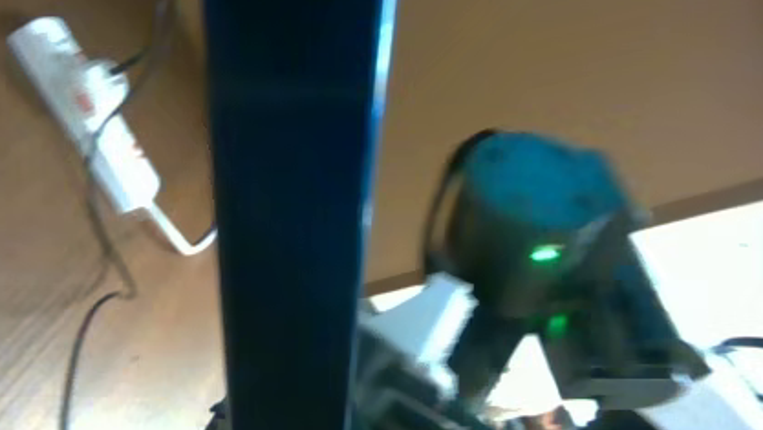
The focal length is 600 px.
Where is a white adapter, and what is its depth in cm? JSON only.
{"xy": [81, 88], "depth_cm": 55.1}
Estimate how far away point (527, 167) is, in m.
0.24
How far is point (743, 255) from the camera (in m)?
1.72
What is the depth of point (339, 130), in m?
0.04
